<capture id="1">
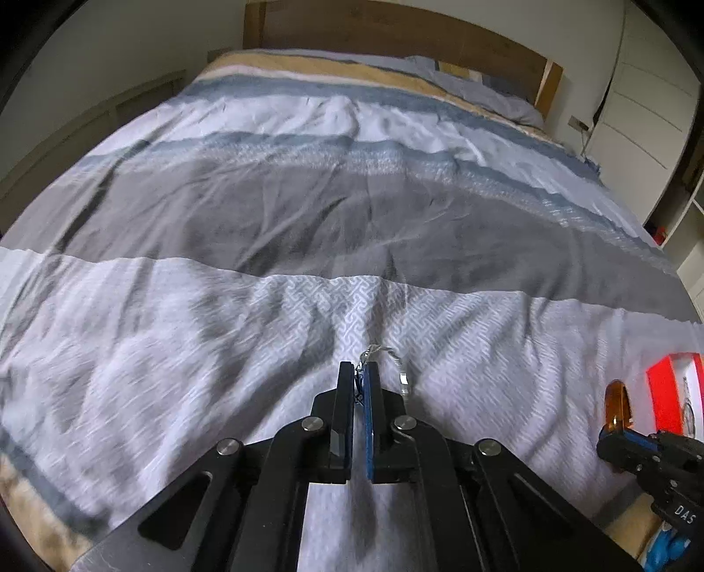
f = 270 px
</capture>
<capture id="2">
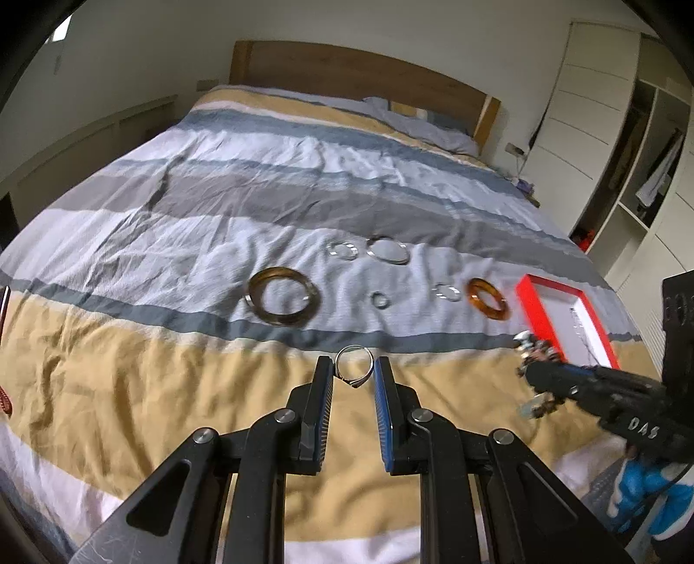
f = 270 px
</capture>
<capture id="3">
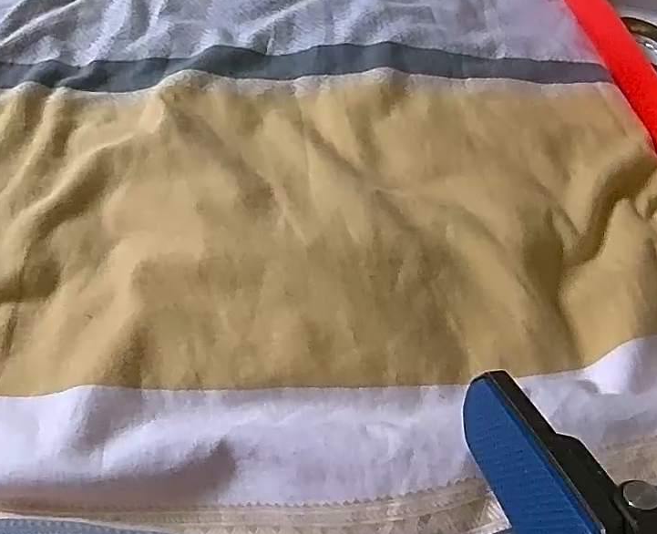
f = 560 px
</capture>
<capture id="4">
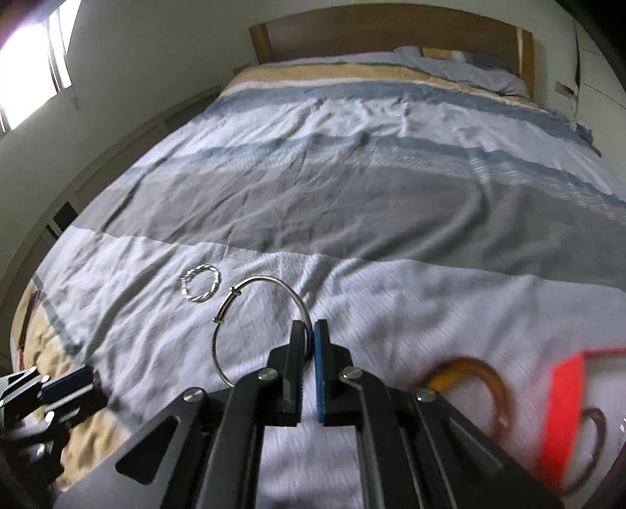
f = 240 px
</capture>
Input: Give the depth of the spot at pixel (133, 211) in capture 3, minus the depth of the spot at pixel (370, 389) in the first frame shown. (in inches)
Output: 4.9 inches
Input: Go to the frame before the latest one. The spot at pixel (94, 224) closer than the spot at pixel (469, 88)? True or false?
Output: true
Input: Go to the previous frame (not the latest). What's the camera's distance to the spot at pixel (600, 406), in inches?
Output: 7.1 inches
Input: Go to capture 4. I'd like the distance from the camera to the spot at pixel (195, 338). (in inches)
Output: 6.6 inches
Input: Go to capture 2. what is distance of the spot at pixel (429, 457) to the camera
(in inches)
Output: 2.4 inches
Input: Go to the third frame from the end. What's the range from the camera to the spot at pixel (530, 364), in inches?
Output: 5.7 inches
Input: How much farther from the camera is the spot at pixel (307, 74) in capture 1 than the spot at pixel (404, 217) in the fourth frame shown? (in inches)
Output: 20.9 inches
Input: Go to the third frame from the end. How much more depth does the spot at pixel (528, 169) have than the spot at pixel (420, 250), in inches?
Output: 50.6 inches
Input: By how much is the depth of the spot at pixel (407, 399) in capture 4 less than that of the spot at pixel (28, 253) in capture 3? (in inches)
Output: 5.6 inches
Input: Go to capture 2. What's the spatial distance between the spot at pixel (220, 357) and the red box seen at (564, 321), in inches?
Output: 21.6 inches
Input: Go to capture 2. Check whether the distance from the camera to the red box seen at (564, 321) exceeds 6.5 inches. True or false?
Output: true
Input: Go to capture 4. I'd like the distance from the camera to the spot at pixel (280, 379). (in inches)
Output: 3.0 inches
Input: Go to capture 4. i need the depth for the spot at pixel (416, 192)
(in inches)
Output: 9.1 inches
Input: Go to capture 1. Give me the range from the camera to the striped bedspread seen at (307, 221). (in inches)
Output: 7.9 inches
